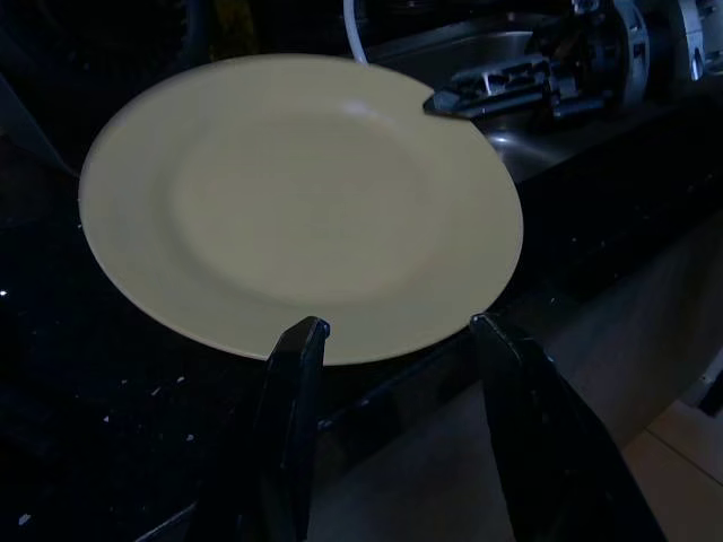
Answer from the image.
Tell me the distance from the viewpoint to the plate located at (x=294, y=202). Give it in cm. 24.0
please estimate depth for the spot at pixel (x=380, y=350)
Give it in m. 0.177
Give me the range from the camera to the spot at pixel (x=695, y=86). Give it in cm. 26.5
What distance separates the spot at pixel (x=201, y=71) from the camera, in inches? 11.4
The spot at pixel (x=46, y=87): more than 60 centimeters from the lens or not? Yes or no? No
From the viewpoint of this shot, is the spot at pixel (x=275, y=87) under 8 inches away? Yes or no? No
